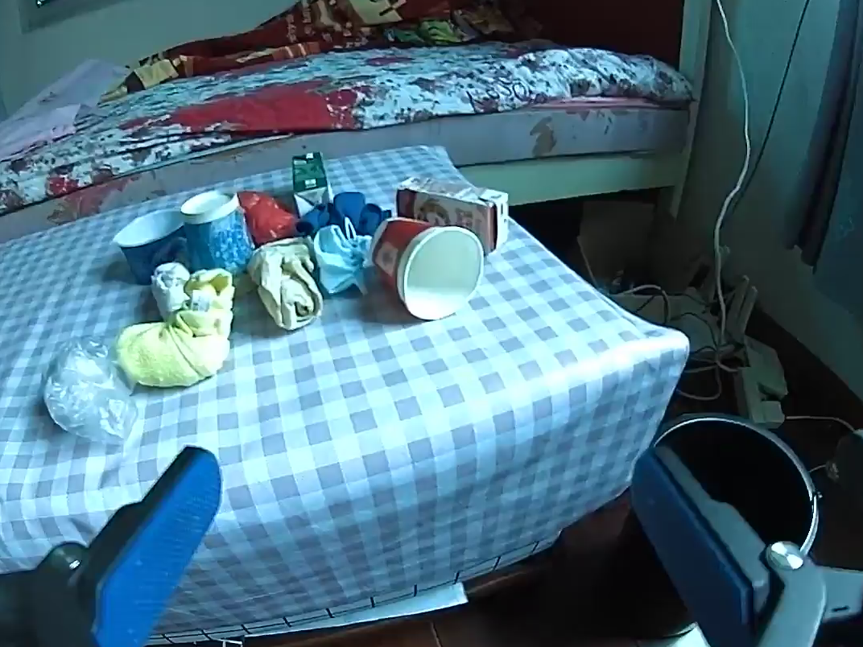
I'd like to know the width of the red paper cup at pixel [429, 265]. (in mm) -> about 88mm
the red paper cup at pixel [429, 265] vs the round black plastic bin at pixel [738, 460], which is further away -> the round black plastic bin
what is distance between the red paper cup at pixel [429, 265] and the round black plastic bin at pixel [738, 460]
(in mm) -> about 498mm
